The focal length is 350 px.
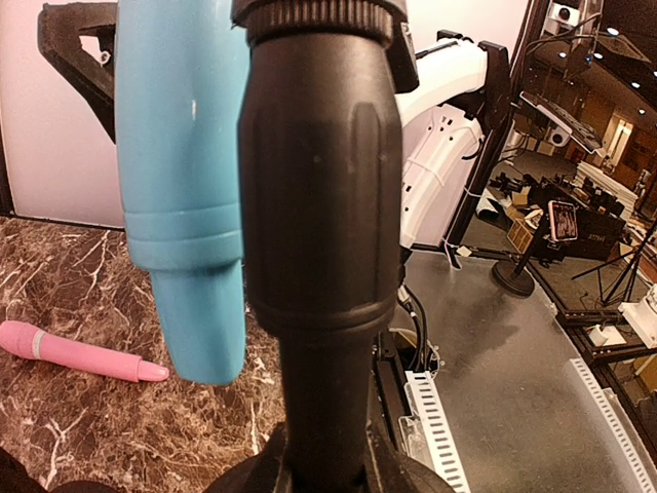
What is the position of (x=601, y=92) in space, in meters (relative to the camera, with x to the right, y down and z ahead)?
(3.563, -1.963, 3.164)

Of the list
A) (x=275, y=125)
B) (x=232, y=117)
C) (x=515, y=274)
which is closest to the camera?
(x=275, y=125)

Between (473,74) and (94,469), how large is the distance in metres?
0.586

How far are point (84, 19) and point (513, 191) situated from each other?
398.2 cm

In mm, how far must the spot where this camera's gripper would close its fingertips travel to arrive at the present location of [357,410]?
40

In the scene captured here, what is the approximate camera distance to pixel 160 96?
6.3cm

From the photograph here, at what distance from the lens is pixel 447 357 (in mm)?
492

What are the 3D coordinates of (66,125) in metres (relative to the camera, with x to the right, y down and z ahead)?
(-0.481, -0.232, 0.520)

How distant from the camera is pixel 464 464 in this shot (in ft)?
1.131

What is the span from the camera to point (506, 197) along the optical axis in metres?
3.334

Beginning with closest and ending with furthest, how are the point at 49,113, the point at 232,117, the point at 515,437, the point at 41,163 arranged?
the point at 232,117
the point at 515,437
the point at 49,113
the point at 41,163

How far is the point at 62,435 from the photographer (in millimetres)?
269

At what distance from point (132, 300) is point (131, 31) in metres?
0.476

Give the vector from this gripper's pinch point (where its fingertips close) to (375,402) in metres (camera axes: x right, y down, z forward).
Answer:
(0.067, 0.139, 0.317)

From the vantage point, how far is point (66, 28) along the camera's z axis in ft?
0.254

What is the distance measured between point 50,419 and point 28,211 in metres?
0.555

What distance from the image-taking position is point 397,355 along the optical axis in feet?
1.575

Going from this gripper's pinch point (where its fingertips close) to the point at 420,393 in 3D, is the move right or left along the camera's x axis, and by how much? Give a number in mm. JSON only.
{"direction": "right", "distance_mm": 131}

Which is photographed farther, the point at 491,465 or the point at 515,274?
the point at 515,274

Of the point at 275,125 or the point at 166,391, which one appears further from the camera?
the point at 166,391

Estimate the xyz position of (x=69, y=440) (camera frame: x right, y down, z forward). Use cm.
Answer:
(-26.6, 20.4, 26.9)

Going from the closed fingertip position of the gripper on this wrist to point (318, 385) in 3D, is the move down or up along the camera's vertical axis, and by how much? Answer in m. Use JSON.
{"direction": "up", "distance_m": 0.031}

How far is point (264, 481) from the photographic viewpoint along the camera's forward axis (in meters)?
0.062

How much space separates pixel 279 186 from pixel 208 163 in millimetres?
33

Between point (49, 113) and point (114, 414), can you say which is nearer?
point (114, 414)

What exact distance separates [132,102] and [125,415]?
0.375m

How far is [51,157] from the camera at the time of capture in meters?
0.548
